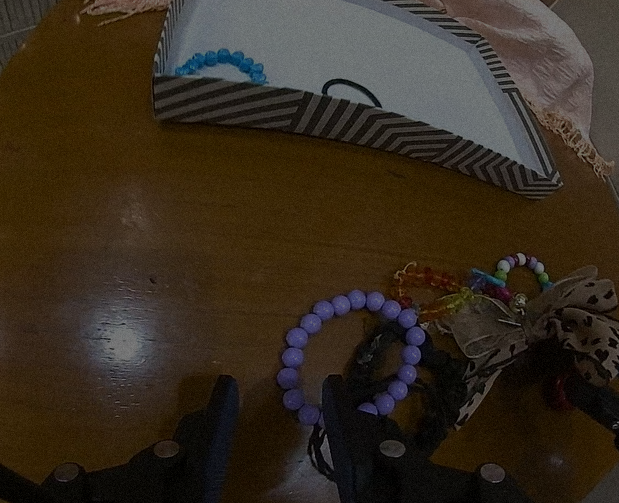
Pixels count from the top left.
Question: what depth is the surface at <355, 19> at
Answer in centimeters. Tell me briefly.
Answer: Close to 28.0 centimeters.

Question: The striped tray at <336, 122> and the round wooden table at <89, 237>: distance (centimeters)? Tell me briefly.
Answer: They're about 14.4 centimeters apart.

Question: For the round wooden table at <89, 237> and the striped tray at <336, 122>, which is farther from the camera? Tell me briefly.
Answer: The more distant is the striped tray.

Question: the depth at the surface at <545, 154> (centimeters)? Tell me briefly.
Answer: The surface at <545, 154> sits about 26.0 centimeters away.

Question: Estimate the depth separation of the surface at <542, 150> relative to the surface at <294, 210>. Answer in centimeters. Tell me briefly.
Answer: Roughly 8.6 centimeters.

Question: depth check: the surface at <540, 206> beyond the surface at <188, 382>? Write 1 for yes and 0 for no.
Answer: 1

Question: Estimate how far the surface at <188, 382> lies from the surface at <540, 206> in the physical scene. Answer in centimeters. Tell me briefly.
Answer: Around 33.0 centimeters.

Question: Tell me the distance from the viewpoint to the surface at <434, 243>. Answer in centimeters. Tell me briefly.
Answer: It's roughly 20.0 centimeters from the lens.

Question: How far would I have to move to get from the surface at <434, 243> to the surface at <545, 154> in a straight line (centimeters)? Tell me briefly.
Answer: It comes to 18.8 centimeters.

